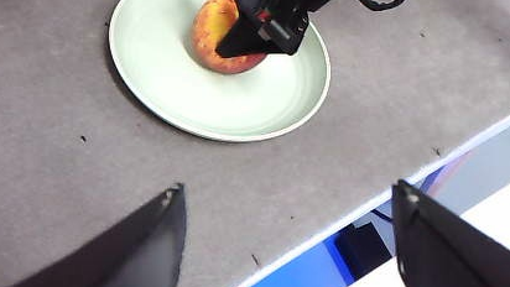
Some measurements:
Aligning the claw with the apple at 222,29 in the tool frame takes 5.6 cm left and 4.4 cm down.
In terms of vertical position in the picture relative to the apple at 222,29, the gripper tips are further down.
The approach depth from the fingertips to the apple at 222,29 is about 33.2 cm.
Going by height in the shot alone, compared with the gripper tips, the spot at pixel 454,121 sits higher.
